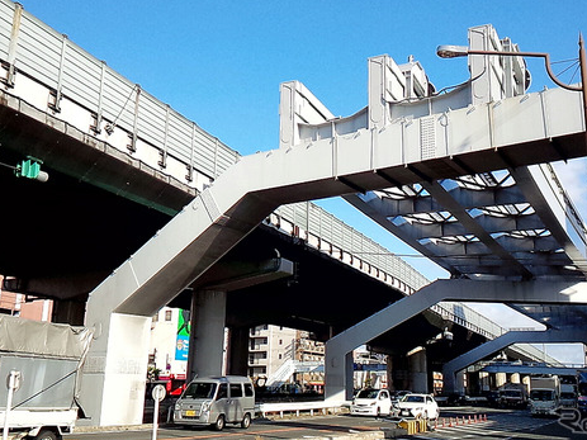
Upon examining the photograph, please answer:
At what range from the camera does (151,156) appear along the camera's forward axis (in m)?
22.7

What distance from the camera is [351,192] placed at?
22187 millimetres

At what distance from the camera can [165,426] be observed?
24.6 metres

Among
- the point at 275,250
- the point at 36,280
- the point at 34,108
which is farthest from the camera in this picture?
the point at 36,280

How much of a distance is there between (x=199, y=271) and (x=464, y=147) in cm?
1227

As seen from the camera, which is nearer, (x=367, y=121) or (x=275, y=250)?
(x=367, y=121)

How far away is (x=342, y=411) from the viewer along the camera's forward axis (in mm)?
42628

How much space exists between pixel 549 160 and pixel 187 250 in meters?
13.4

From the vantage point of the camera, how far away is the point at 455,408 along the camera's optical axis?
209 feet

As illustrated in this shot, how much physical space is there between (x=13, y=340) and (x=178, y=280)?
11.4 metres

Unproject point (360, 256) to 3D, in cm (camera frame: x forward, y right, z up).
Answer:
(4261, 474, -259)

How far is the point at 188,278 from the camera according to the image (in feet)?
82.8

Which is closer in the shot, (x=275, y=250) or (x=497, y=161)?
(x=497, y=161)

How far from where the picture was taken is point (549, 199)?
2631 centimetres

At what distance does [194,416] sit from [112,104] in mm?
11571

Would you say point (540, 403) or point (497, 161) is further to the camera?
point (540, 403)

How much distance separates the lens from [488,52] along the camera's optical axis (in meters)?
14.2

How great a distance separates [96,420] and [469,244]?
2605 cm

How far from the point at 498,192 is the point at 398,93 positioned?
8.52 meters

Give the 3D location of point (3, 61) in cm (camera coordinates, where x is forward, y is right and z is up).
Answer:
(1715, -809, 442)

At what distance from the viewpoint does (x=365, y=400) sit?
37166mm

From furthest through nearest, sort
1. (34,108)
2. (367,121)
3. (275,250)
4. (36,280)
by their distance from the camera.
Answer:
(36,280) > (275,250) > (367,121) > (34,108)

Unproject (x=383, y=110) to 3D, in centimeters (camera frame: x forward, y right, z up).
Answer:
(2088, 311, 377)
